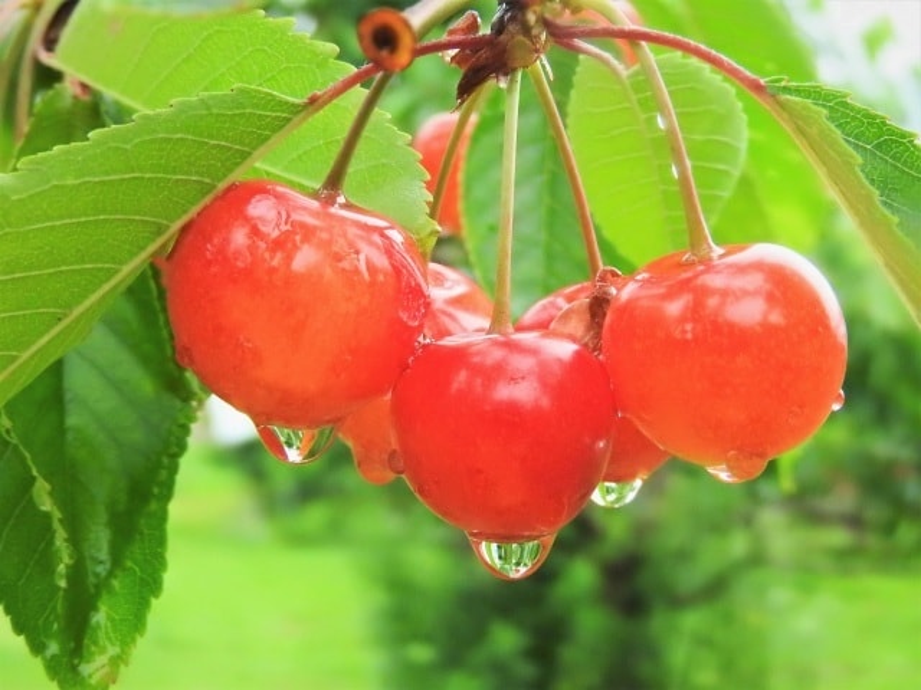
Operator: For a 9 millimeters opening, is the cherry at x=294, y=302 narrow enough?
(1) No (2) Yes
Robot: (1)
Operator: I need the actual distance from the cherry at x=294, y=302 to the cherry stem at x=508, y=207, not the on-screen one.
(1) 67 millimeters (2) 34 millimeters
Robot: (2)
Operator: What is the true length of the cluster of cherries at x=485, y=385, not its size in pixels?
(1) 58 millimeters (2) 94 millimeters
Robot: (1)
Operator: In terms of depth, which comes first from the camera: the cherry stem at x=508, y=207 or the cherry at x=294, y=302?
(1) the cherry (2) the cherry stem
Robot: (1)
